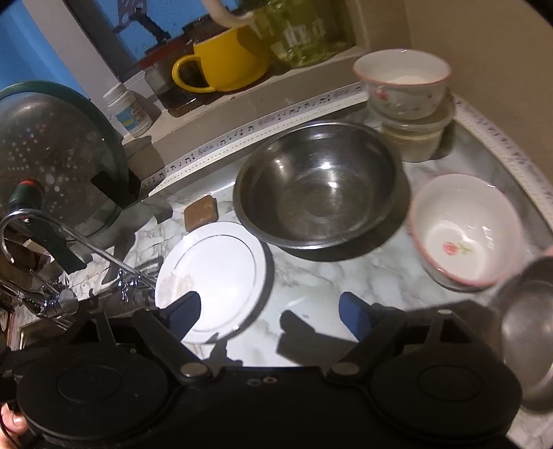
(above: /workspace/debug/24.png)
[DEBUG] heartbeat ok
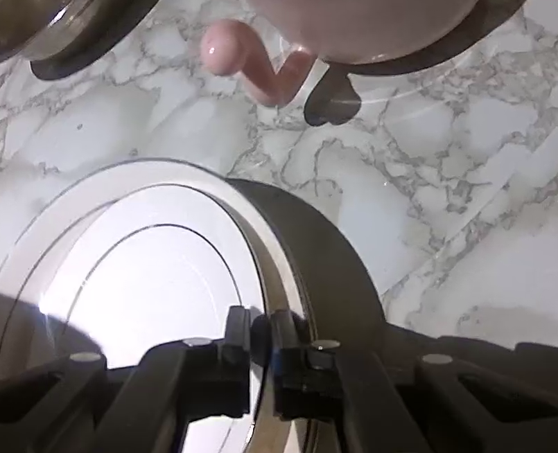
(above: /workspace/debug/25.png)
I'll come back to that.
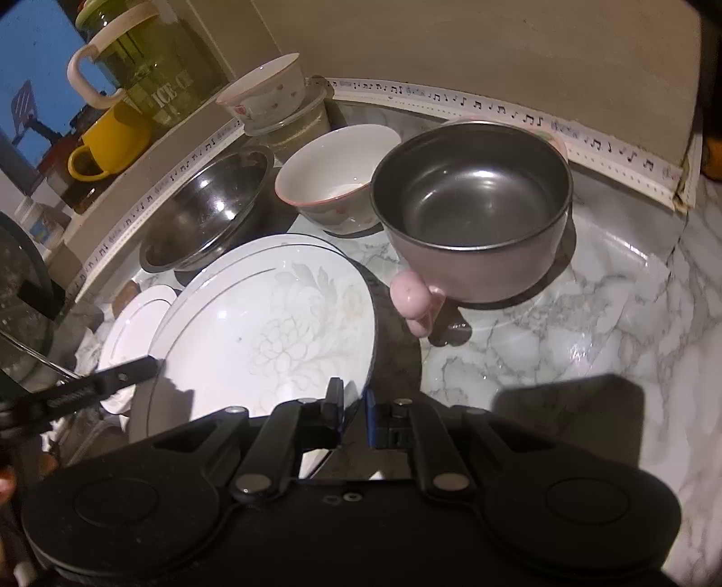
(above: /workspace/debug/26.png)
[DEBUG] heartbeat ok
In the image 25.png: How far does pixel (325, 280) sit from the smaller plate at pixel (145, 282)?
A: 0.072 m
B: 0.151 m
A

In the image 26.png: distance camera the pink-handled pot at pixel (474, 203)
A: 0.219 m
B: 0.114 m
A

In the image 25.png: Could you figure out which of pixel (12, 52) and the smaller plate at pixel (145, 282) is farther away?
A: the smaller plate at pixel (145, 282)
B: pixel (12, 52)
B

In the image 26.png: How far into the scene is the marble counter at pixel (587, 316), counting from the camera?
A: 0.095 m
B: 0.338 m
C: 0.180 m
C

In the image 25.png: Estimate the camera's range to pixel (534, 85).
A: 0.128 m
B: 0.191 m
B

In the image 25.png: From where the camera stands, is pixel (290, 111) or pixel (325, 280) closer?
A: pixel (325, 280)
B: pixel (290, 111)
A

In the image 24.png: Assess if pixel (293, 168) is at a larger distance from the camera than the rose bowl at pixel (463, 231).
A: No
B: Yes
B

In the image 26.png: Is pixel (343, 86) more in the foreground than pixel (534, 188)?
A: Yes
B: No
B

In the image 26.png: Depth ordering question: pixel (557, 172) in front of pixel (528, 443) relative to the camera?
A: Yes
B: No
B

